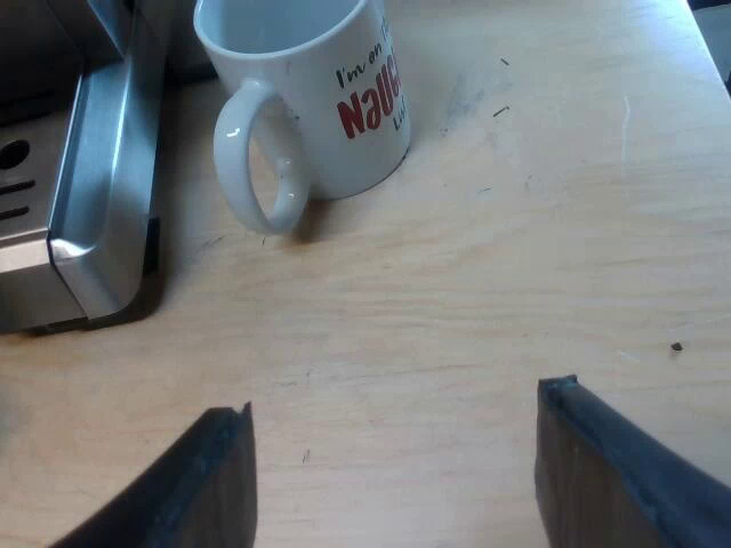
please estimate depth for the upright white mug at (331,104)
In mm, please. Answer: ~309 mm.
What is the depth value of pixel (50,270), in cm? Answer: ~31.1 cm.
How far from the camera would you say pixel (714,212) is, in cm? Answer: ~31.2 cm.
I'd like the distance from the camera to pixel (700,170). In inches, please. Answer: ~12.8 in.
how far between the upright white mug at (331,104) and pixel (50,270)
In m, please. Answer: ~0.144 m.
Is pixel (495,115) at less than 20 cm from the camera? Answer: No.
